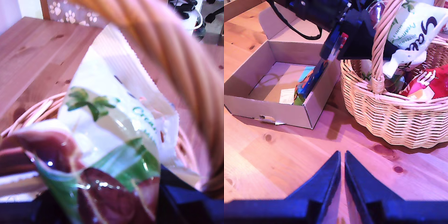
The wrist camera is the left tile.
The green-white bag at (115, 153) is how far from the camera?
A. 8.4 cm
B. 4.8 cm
A

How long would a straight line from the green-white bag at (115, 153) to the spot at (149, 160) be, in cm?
1.4 cm

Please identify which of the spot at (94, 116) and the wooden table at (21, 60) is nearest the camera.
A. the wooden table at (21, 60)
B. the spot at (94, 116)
B

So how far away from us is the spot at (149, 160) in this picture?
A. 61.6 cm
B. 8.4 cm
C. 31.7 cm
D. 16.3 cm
B

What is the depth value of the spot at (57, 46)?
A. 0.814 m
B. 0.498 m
B

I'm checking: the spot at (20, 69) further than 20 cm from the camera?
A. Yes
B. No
A

